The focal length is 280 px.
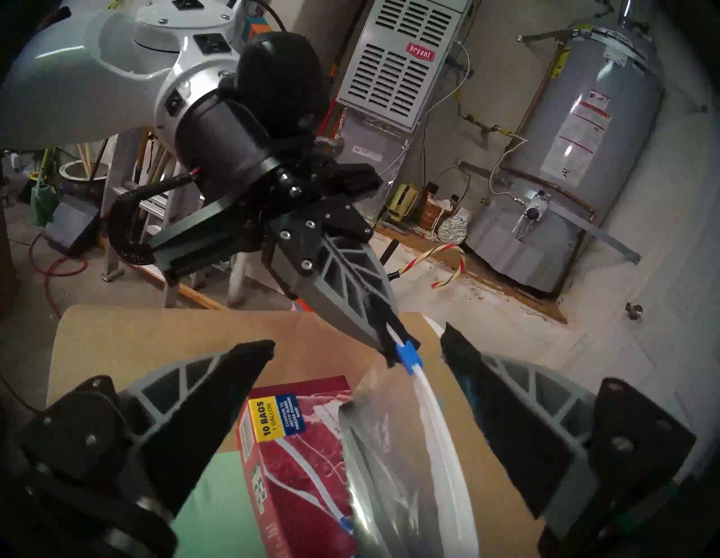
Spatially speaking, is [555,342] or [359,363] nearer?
[359,363]

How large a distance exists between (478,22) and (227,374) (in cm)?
219.1

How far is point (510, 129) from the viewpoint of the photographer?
5.050ft

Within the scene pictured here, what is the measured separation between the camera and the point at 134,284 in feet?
3.792

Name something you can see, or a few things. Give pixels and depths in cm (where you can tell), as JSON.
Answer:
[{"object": "bag", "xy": [388, 467]}, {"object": "zipper", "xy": [407, 357], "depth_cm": 12.9}, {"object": "red box", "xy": [296, 449]}]

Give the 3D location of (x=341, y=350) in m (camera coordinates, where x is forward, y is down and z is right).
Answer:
(0.325, 0.092, -0.017)

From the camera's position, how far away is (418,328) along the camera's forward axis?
42.5 centimetres

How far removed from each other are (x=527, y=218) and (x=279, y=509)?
4.720ft

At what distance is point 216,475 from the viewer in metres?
0.171

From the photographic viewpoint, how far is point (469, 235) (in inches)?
59.44

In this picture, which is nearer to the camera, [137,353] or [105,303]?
[137,353]

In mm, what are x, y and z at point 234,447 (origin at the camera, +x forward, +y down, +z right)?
(192, 134, -94)

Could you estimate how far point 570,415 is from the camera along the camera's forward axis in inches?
2.31

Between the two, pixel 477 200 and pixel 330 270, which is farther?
pixel 477 200

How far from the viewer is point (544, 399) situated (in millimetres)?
67

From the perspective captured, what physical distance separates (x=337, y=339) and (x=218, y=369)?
0.262 meters

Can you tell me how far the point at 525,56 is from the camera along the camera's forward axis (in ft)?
4.536

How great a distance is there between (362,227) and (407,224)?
1354 millimetres
